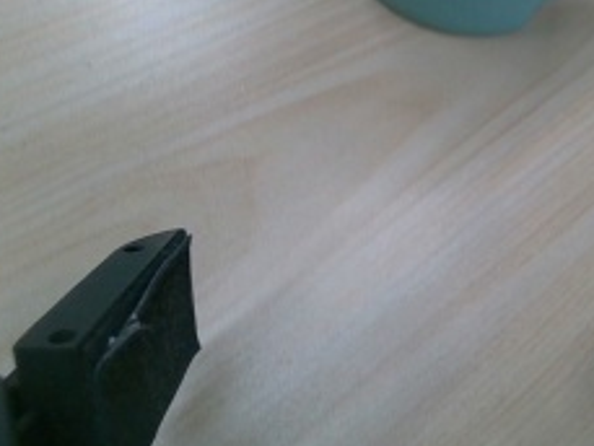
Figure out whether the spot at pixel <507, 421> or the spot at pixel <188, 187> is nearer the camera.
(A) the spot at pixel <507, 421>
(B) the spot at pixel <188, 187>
(A)

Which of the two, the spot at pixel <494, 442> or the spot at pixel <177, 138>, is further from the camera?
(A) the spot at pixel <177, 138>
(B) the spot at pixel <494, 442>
(A)

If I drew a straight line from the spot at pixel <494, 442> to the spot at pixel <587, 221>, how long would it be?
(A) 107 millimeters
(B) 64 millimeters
(B)

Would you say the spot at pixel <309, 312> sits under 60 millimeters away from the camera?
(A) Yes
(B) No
(B)

